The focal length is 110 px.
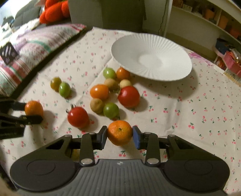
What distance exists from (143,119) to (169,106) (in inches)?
2.60

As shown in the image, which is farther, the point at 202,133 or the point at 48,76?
the point at 48,76

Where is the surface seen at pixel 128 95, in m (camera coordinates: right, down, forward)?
(0.016, -0.013, 0.197)

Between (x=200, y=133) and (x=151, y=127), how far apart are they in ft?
0.373

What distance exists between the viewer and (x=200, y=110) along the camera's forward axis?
0.695 ft

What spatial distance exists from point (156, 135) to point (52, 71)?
0.322 metres

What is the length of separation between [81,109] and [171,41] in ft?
1.055

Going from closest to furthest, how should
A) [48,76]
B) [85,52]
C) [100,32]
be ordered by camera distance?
[48,76], [85,52], [100,32]

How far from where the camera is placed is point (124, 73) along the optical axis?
232 millimetres

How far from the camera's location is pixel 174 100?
0.740ft

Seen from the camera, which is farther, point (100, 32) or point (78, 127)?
point (100, 32)

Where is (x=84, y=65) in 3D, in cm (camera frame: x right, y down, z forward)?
(-9.9, -10.5, 29.0)

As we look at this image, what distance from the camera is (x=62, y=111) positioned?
0.701 feet

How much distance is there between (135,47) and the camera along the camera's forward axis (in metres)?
0.298

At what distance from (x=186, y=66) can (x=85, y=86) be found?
0.251 m

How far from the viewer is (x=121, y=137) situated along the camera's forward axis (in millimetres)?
129

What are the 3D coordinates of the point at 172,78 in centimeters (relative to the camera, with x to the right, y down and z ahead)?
(10.9, -5.0, 20.8)

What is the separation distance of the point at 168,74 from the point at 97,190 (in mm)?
248

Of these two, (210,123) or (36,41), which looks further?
(36,41)

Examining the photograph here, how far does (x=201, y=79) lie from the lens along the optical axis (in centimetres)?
26.7

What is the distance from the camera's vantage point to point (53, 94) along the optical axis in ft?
0.778

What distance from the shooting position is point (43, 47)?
0.281 meters

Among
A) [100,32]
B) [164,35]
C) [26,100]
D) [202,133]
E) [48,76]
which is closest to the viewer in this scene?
[202,133]
